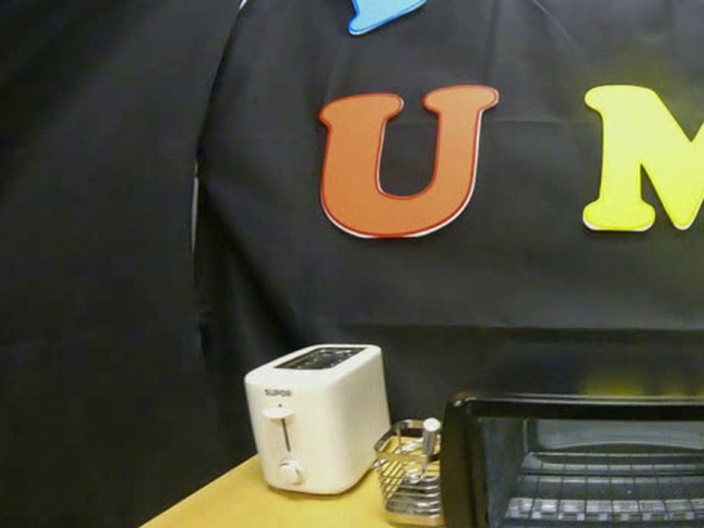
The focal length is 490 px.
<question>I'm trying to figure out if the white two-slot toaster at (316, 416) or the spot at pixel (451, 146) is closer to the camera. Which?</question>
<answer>white two-slot toaster at (316, 416)</answer>
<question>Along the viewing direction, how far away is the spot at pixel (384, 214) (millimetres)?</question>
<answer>751</answer>
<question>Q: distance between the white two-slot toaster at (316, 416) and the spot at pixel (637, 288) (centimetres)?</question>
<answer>46.1</answer>
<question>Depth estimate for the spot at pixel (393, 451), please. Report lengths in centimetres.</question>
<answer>44.2</answer>
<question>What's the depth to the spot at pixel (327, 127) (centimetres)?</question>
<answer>82.3</answer>
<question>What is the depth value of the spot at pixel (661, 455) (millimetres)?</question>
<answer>367</answer>
